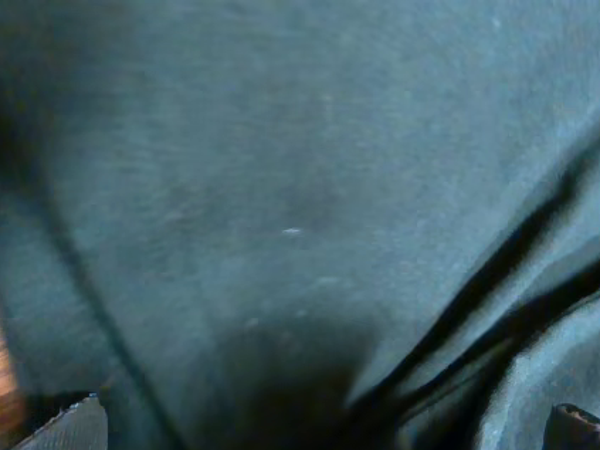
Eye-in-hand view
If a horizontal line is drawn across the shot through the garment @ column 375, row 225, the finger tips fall below it.
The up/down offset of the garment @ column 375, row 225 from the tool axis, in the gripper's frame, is 24 mm up.
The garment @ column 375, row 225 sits 56 mm from the gripper's fingertips.
